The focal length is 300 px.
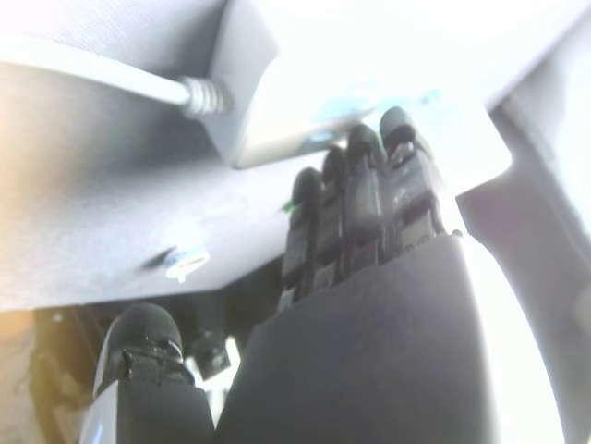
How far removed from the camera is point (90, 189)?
0.16 metres

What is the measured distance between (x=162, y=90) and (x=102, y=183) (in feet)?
0.27

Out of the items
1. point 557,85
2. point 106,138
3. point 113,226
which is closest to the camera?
point 106,138

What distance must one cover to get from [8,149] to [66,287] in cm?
18.1

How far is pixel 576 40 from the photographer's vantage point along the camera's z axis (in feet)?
1.24

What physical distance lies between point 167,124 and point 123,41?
4.8 cm

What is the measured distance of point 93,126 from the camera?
12.3 cm

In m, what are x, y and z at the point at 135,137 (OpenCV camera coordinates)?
(-0.084, -0.046, 0.141)

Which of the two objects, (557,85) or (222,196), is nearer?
(222,196)

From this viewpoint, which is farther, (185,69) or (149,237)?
(149,237)

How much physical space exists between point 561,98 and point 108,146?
0.57 m

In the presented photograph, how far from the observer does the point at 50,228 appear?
0.17m

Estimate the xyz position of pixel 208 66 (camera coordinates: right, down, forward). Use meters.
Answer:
(-0.046, -0.072, 0.129)

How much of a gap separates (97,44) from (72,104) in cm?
2.7

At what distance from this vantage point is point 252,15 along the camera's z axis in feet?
0.32

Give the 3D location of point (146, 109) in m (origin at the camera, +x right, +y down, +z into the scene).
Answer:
(-0.073, -0.054, 0.130)

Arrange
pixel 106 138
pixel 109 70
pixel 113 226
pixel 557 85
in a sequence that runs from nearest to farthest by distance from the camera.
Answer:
pixel 109 70 < pixel 106 138 < pixel 113 226 < pixel 557 85

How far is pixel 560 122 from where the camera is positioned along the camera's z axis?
1.512 ft

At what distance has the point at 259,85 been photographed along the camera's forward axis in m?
0.11

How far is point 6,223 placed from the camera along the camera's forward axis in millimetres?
143

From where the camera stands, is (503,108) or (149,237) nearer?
(149,237)

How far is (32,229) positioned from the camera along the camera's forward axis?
15.9 centimetres

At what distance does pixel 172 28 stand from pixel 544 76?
53.6cm
